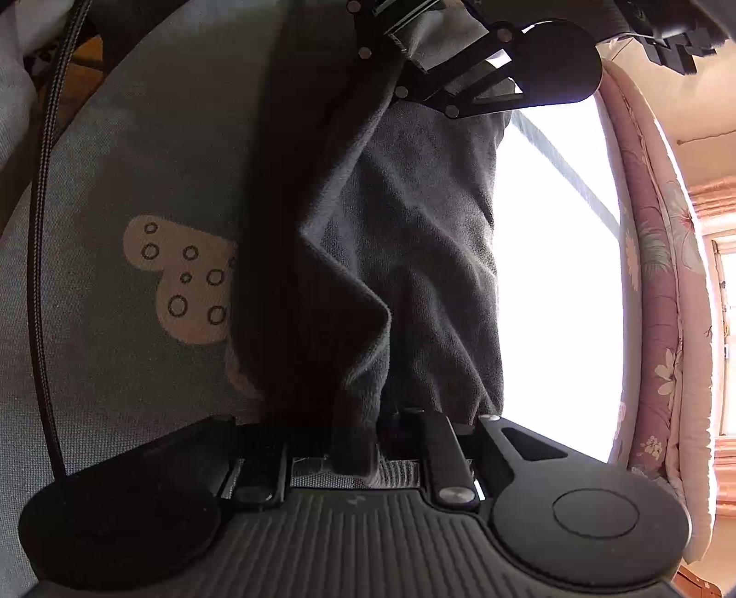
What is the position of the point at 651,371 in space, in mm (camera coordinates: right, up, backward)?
(704, -130, -594)

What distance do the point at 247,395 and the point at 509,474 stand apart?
13.6cm

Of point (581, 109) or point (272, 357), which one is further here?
point (581, 109)

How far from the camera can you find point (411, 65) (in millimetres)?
144

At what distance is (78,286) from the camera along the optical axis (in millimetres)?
122

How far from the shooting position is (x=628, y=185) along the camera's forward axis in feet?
2.464

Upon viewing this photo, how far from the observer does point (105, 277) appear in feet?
0.427

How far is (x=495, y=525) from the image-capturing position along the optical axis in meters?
0.047

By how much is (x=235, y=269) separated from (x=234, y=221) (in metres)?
0.026

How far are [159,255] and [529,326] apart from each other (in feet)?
1.014

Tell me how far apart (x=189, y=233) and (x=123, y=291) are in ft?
0.146

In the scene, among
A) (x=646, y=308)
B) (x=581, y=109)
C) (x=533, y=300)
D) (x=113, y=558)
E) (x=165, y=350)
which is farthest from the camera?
(x=646, y=308)

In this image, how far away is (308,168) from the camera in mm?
187

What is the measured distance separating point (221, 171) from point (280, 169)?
3.5 cm

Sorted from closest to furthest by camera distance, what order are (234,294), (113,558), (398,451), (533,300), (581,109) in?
(113,558) → (398,451) → (234,294) → (533,300) → (581,109)

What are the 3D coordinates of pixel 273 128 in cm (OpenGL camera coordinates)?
(-5.1, 11.4, -18.0)

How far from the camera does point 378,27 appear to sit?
0.131 metres

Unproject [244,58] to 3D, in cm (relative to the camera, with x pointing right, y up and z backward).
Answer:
(-7.5, 17.1, -17.0)

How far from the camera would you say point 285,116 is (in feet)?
0.605

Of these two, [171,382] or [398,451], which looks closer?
[398,451]

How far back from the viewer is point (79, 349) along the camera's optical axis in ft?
0.397

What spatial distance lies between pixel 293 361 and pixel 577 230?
0.452 metres
